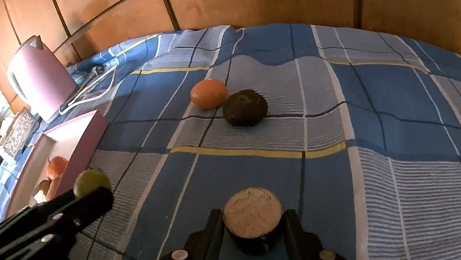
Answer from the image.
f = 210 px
(1) With a barrier placed midway between the green fruit at pixel <89, 180> and the dark round fruit at pixel <244, 107>, which side of it in the image, right or left, would the arm reach to grab the green fruit at pixel <89, 180>?
Solution: left
(2) Sweeping the green fruit at pixel <89, 180> farther from the dark round fruit at pixel <244, 107>: fingers go on which side of the green fruit at pixel <89, 180>, right or left, in the camera view?
Solution: right
(3) If a depth image from this camera shows near things brighter, would the green fruit at pixel <89, 180> appear darker than the dark round fruit at pixel <244, 107>?
Solution: no
(4) Does the green fruit at pixel <89, 180> fail to be farther from the lens than the dark round fruit at pixel <244, 107>?
Solution: yes
